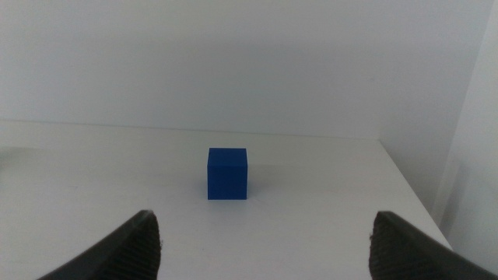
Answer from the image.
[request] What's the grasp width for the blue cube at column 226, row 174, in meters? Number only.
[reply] 0.049
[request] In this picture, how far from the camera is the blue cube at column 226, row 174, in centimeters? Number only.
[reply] 43.5
